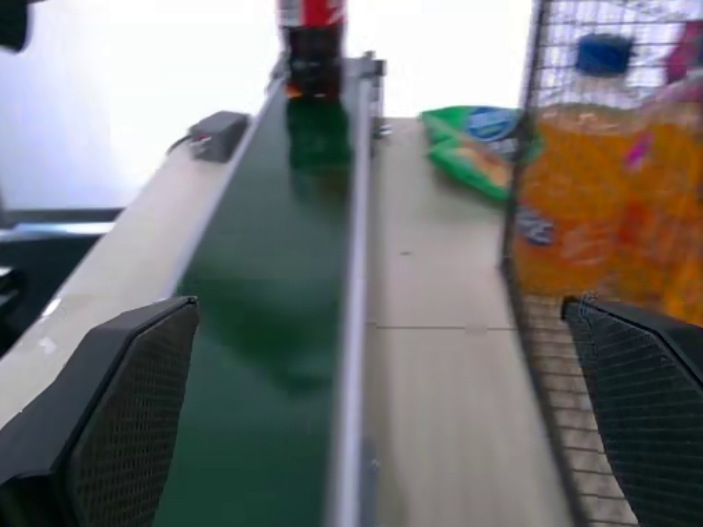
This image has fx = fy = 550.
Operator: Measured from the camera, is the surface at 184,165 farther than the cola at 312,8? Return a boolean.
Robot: True
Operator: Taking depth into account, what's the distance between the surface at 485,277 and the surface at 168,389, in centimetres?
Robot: About 32.9 centimetres apart.
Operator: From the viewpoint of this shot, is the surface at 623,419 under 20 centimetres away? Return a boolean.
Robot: True
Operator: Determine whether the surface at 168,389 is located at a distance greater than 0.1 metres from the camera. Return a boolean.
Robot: False
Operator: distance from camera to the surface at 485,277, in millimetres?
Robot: 390 millimetres.
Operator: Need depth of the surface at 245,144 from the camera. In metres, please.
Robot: It's roughly 0.434 metres from the lens.
